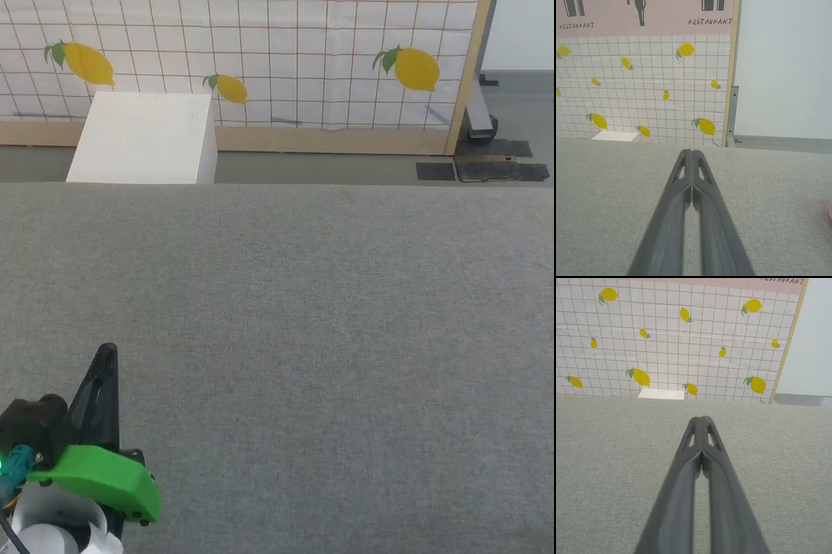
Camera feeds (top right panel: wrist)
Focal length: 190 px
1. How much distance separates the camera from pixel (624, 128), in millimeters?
Around 1022 millimeters.
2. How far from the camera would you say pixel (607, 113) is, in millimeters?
Pixel (607, 113) sits about 991 millimeters away.
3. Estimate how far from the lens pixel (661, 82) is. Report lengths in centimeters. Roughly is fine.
89 centimeters or so.
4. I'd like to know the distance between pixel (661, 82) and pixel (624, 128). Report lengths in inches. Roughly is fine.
I'd say 13 inches.
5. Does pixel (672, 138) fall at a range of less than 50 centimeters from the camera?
Nope.
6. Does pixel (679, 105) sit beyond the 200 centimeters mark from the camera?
Nope.
